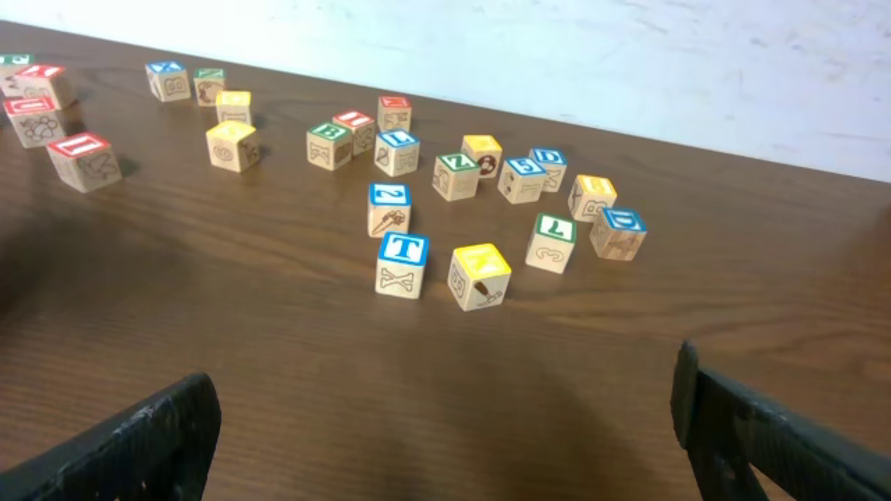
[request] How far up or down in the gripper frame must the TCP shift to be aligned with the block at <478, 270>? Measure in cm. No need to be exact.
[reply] down by 6 cm
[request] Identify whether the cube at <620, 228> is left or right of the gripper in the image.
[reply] right
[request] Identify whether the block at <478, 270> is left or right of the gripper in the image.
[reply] right
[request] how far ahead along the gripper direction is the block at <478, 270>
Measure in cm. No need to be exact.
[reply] 18 cm
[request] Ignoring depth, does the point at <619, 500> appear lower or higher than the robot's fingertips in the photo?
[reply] lower
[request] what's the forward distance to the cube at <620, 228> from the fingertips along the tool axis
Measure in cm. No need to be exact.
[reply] 25 cm
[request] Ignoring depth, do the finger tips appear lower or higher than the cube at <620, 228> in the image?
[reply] lower
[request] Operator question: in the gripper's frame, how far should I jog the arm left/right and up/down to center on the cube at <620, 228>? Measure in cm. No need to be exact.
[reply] right by 14 cm / down by 6 cm
